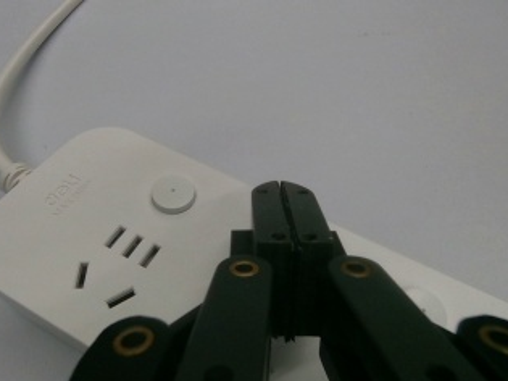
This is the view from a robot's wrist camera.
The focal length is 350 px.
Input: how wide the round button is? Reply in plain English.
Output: Somewhere near 1.4 centimeters.
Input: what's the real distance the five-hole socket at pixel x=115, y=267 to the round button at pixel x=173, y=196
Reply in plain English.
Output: Around 2.8 centimeters.
